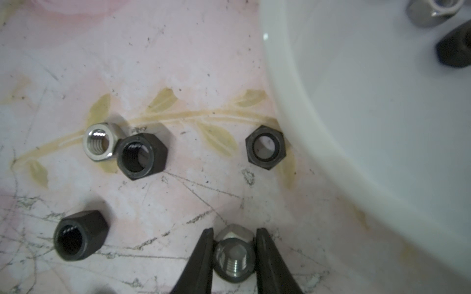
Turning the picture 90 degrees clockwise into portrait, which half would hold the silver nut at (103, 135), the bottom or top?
top
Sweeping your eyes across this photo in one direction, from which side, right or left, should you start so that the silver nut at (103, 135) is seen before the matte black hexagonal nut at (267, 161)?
left
